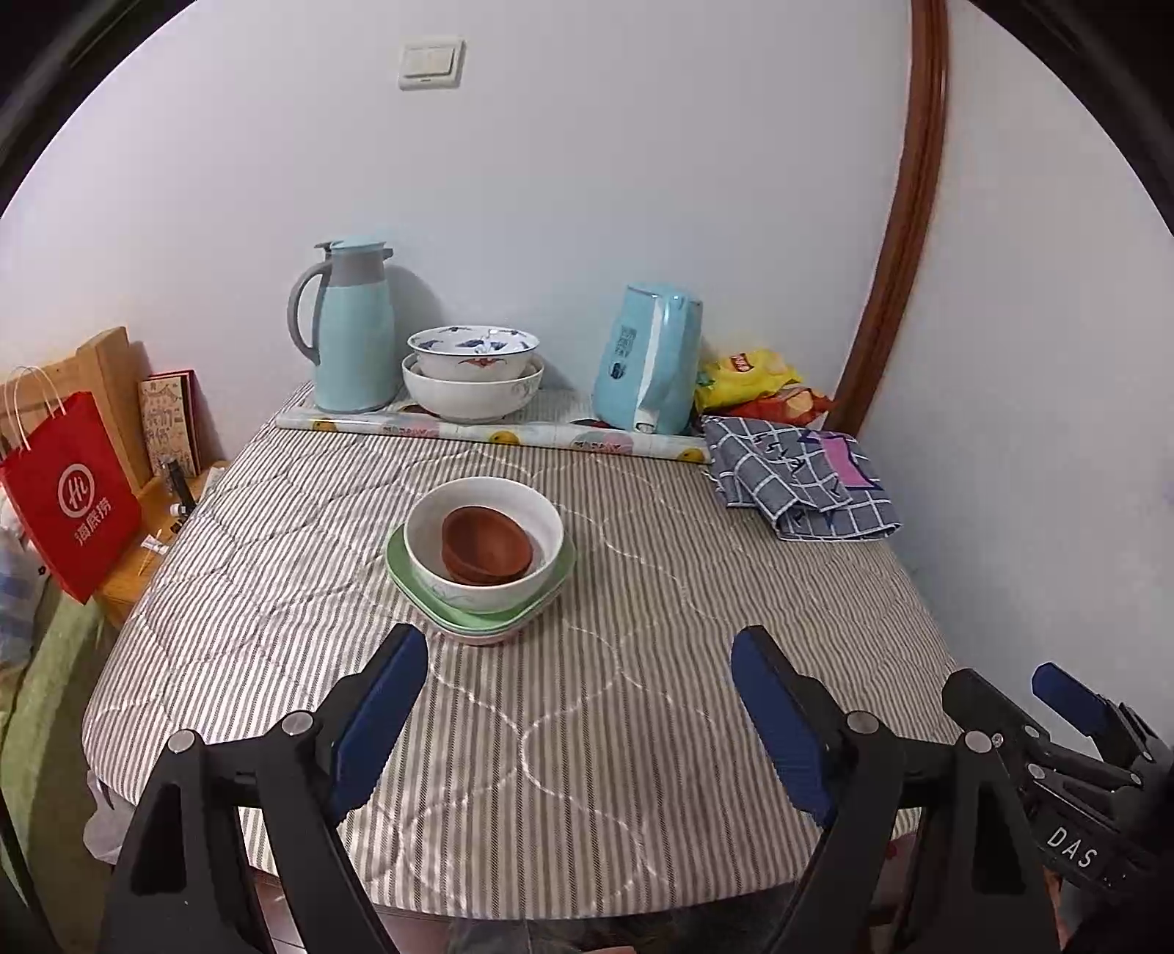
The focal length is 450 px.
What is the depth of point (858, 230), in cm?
56.4
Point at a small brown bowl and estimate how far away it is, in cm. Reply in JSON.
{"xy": [486, 548], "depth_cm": 34.9}
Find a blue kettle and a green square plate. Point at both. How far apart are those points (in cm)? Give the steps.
Blue kettle: at (646, 379), depth ≈ 56.0 cm
Green square plate: at (454, 621), depth ≈ 32.1 cm
Offset in the image plane ≈ 30.8 cm
Depth offset = 56.0 - 32.1 = 23.9 cm
Distance = √(offset in the image plane² + depth offset²) = √(30.8² + 23.9²) = 39.0 cm
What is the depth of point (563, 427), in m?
0.56
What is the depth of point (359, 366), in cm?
53.7
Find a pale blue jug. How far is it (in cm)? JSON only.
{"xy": [352, 336], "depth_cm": 50.9}
